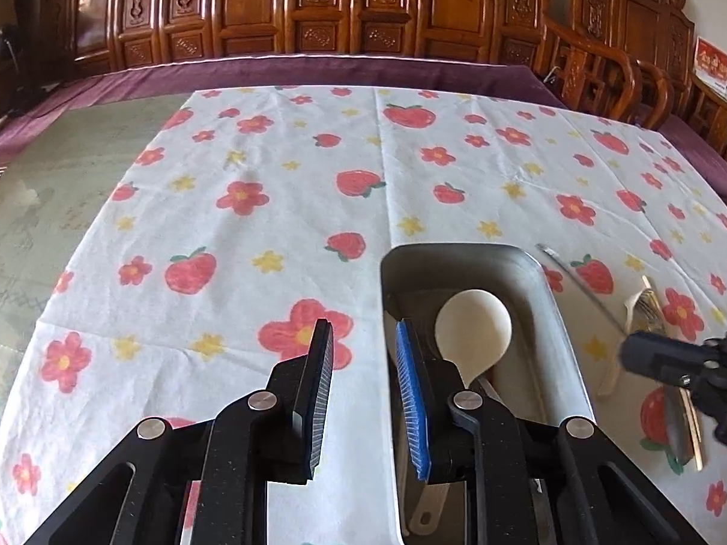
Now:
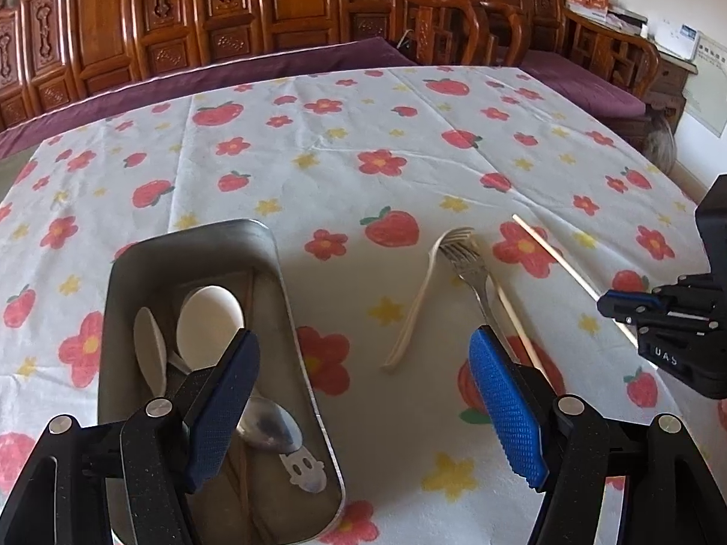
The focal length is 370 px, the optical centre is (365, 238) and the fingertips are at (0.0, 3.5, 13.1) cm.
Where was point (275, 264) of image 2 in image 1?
[536, 293]
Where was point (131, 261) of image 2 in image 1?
[394, 260]
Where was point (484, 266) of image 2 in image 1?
[664, 325]
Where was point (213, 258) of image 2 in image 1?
[463, 273]
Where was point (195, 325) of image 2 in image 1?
[455, 330]
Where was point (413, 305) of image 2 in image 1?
[616, 348]
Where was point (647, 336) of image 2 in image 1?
out of view
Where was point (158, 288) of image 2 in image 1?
[396, 291]
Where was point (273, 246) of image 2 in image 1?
[535, 277]
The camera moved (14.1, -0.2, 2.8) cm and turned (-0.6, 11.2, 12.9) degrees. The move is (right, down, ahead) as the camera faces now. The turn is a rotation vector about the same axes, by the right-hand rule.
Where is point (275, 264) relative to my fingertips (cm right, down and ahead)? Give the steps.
Same point in image 1: (536, 293)
Lens distortion: too large to triangulate
Depth ~ 25.4 cm
Right of the camera = (x - centre x) * depth / focal length = (275 - 365) * 25.4 / 370 = -6.2 cm
Down from the camera = (y - centre y) * depth / focal length = (264 - 238) * 25.4 / 370 = 1.8 cm
Offset = (right, down, depth) - fingertips = (-6.2, 1.8, 25.4) - (0.0, 3.5, 13.1) = (-6.2, -1.7, 12.3) cm
If I closed now, would that point be between the fingertips? no
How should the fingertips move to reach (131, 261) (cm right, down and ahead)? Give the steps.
Same point in image 1: (394, 260)
Lens distortion: too large to triangulate
Depth ~ 22.7 cm
Right of the camera ~ -16.9 cm
Down from the camera ~ 1.6 cm
Offset = (right, down, depth) - fingertips = (-16.9, 1.6, 22.7) - (0.0, 3.5, 13.1) = (-16.9, -1.9, 9.6) cm
If I closed now, would that point be between the fingertips? no
